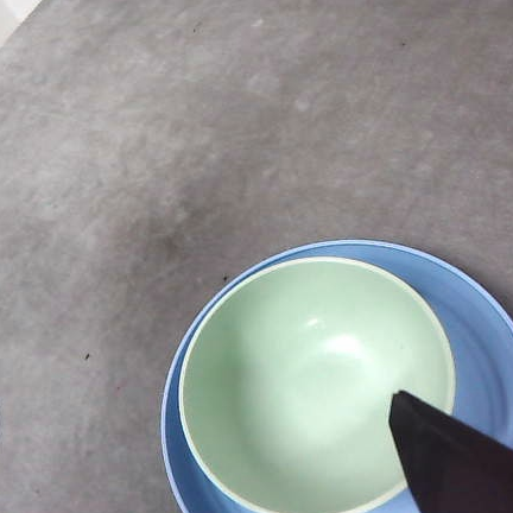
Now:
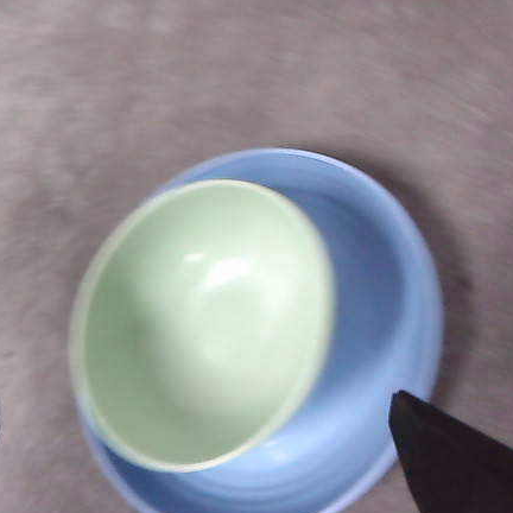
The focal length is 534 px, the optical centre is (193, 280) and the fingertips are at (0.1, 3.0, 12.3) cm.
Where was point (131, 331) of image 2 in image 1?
[229, 371]
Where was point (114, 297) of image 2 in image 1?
[220, 336]
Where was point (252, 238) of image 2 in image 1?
[370, 320]
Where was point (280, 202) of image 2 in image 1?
[415, 297]
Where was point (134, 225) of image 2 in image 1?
[258, 276]
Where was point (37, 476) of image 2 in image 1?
[89, 479]
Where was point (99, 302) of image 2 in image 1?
[205, 337]
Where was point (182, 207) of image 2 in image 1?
[310, 273]
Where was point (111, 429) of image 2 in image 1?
[196, 456]
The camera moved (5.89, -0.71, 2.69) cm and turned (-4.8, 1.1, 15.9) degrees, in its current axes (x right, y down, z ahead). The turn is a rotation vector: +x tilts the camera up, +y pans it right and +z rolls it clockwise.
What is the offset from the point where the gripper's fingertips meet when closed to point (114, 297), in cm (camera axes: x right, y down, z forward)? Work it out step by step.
Match in image 1: (220, 336)
Lens distortion: small
Without the rotation = (220, 336) rotated by (4.8, -1.1, -15.9) degrees = (218, 284)
Parallax in x = 218 - 114 = 104 px
Pixels from centre = 218 - 193 = 25 px
Depth = (focal length · move right - pixels from centre · move ahead) / parallax = (534 · 5.89 - 25 · 2.69) / 104 = (3145.26 - 67.25) / 104 = 3078.01 / 104 = 29.6 cm
Right of the camera = (x - centre x) · depth / focal length = (114 - 193) · 29.6 / 534 = -4.4 cm
Down from the camera = (y - centre y) · depth / focal length = (297 - 280) · 29.6 / 534 = 0.9 cm
Offset = (right, down, depth) - fingertips = (-4.4, 0.9, 29.6) - (0.1, 3.0, 12.3) = (-4.5, -2.1, 17.3) cm
If I closed now, would that point be between the fingertips? no
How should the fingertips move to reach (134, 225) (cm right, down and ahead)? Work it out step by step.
Match in image 1: (258, 276)
Lens distortion: small
Without the rotation = (258, 276) rotated by (4.8, -1.1, -15.9) degrees = (238, 215)
Parallax in x = 238 - 134 = 104 px
Pixels from centre = 238 - 193 = 45 px
Depth = (focal length · move right - pixels from centre · move ahead) / parallax = (534 · 5.89 - 45 · 2.69) / 104 = (3145.26 - 121.05) / 104 = 3024.21 / 104 = 29.1 cm
Right of the camera = (x - centre x) · depth / focal length = (134 - 193) · 29.1 / 534 = -3.2 cm
Down from the camera = (y - centre y) · depth / focal length = (225 - 280) · 29.1 / 534 = -3.0 cm
Offset = (right, down, depth) - fingertips = (-3.2, -3.0, 29.1) - (0.1, 3.0, 12.3) = (-3.3, -6.0, 16.8) cm
If I closed now, would that point be between the fingertips? no
